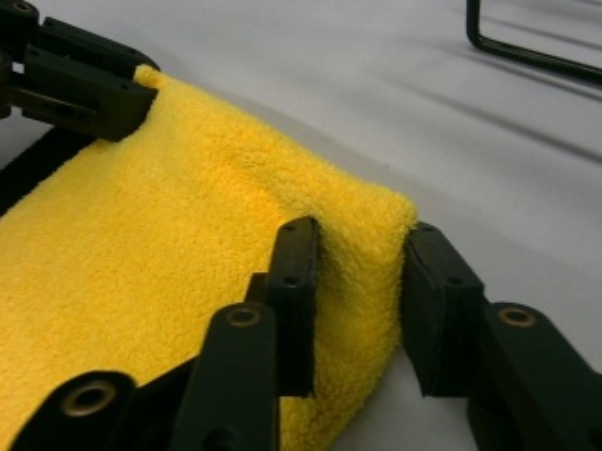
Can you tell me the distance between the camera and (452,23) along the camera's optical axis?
14.7 centimetres

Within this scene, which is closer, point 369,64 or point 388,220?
point 388,220

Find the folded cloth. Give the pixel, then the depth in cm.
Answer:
[157,233], 12.1 cm

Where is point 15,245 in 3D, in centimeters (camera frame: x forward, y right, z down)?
(14.3, -9.7, 0.7)

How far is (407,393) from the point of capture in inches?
3.89

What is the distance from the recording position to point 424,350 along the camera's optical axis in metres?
0.075

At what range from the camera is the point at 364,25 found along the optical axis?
0.160 m

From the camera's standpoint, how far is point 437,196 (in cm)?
12.0

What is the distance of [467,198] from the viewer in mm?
117

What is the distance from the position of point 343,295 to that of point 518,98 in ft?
0.292

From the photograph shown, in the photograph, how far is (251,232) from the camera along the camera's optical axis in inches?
4.16

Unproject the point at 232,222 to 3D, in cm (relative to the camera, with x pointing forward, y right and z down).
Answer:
(11.0, -1.8, -0.1)

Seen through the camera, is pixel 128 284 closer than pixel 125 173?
Yes

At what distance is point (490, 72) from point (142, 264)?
0.412 feet

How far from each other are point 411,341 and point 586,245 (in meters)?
0.058

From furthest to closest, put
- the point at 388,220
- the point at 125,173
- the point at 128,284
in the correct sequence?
the point at 125,173
the point at 128,284
the point at 388,220

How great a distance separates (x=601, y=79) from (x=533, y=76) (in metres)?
0.019

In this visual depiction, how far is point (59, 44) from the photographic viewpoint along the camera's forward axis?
0.145m
